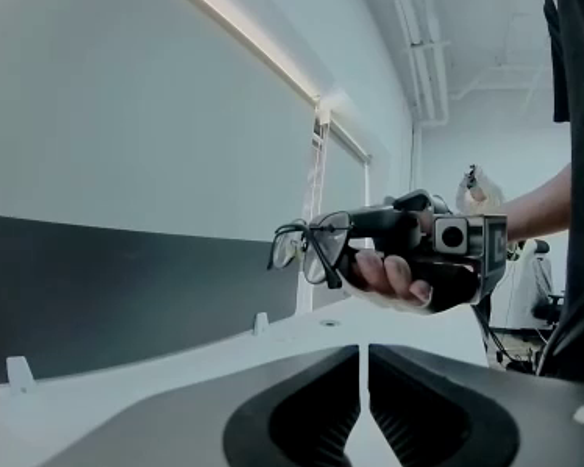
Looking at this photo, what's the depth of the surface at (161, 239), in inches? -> That's 19.7 inches.
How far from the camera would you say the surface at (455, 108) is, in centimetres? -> Looks like 195.0 centimetres.
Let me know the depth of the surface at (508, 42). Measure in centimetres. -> The surface at (508, 42) sits about 120.1 centimetres away.
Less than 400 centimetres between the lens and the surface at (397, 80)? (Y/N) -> Y
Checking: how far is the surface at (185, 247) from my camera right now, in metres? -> The depth is 0.544 metres.
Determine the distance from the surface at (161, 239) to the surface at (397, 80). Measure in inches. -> 86.6 inches
